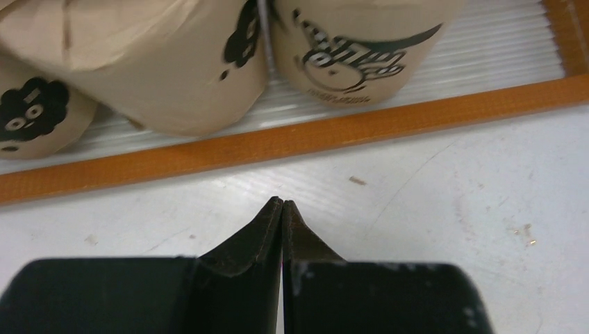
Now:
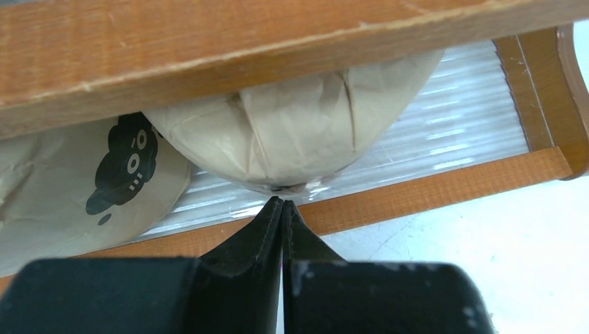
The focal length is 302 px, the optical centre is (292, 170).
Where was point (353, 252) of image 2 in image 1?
[404, 164]
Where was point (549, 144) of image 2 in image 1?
[586, 69]
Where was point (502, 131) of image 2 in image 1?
[543, 63]
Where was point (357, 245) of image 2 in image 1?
[408, 158]
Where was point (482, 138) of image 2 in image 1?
[524, 69]
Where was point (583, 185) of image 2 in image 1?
out of view
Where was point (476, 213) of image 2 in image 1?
[517, 136]
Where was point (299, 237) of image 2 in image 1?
on the gripper
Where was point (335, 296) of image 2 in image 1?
on the gripper
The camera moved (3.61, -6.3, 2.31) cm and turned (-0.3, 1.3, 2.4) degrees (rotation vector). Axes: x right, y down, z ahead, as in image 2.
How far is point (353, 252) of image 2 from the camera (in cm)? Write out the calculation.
Same point in image 1: (404, 164)
Lens distortion: small
With the camera's turn undone = (404, 164) rotated by (0.3, -1.3, -2.4) degrees = (396, 158)
Shift in y = 158 - 252 = -94 px
Pixels from centre = 158 - 170 = -12 px
Depth = (focal length * move down - pixels from centre * move ahead) / shift = (302 * (-6.3) - (-12) * 2.31) / (-94) = (-1902.6 - (-27.72)) / (-94) = -1874.88 / (-94) = 19.9 cm
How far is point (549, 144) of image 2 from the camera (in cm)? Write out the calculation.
Same point in image 1: (586, 69)
Lens distortion: small
With the camera's turn undone = (586, 69) rotated by (0.3, -1.3, -2.4) degrees = (569, 58)
Shift in y = 58 - 144 = -86 px
Pixels from centre = 58 - 170 = -112 px
Depth = (focal length * move down - pixels from centre * move ahead) / shift = (302 * (-6.3) - (-112) * 2.31) / (-86) = (-1902.6 - (-258.72)) / (-86) = -1643.88 / (-86) = 19.1 cm
